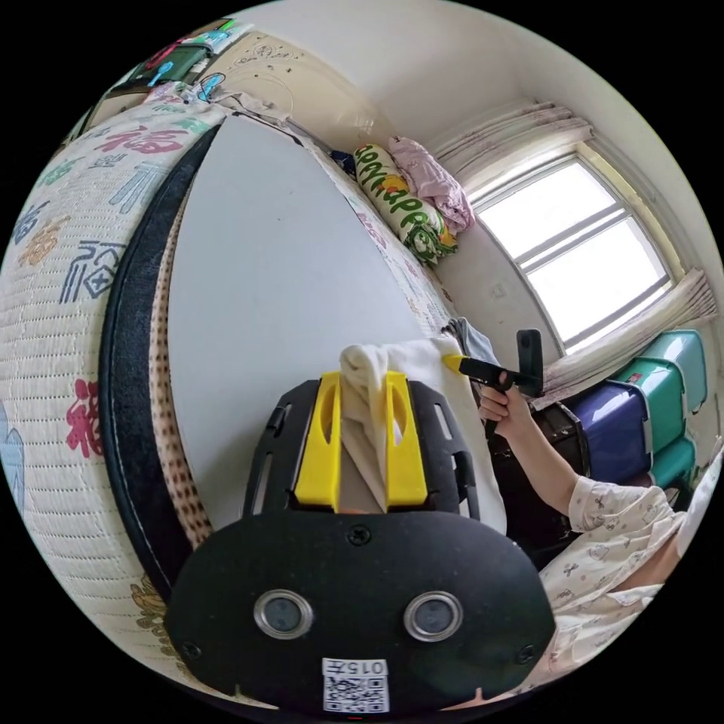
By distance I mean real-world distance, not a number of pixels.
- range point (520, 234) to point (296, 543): 266.9 centimeters.
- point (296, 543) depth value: 4.4 centimeters.
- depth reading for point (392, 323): 46.1 centimeters.
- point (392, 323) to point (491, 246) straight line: 182.4 centimeters.
